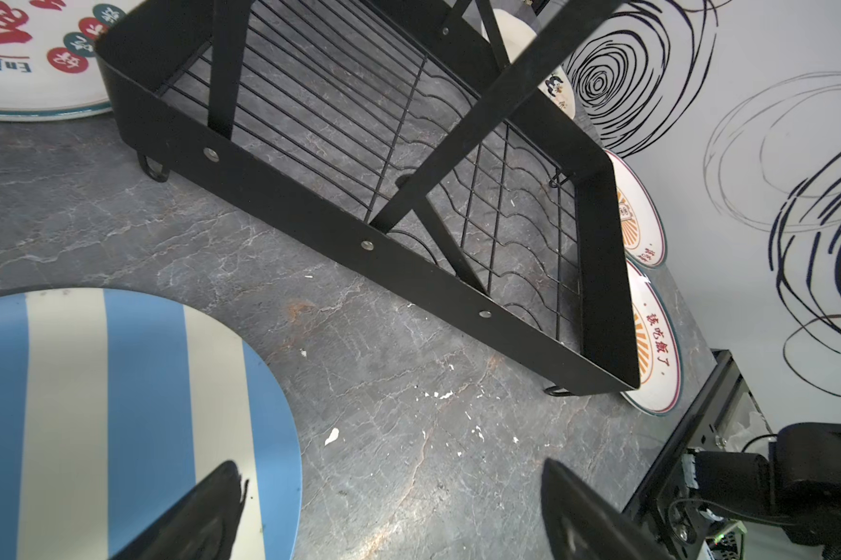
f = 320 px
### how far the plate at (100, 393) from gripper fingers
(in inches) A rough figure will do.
6 in.

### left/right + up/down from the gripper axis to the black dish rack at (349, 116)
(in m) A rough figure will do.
0.04 m left, 0.09 m up.

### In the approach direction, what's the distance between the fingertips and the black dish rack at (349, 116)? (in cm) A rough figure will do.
26 cm.

